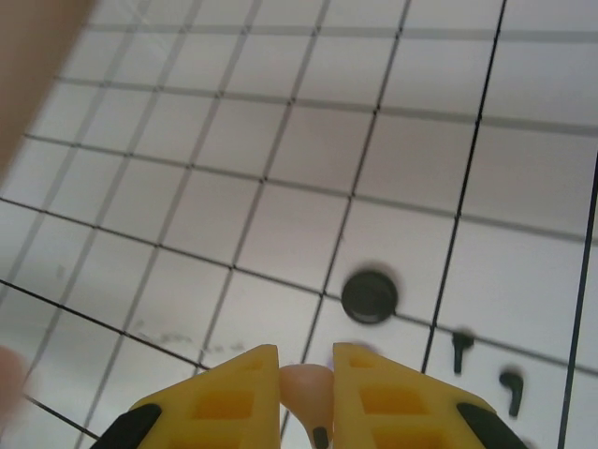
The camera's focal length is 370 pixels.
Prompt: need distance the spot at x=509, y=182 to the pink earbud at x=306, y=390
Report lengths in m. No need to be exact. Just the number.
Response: 0.31

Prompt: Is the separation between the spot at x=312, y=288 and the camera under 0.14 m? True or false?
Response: false

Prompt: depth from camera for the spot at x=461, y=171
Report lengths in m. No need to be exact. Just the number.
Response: 0.34

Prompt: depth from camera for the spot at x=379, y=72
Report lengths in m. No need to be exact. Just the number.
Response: 0.40

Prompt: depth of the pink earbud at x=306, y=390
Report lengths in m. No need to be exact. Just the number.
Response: 0.09

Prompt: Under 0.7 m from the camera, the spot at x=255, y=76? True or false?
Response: true

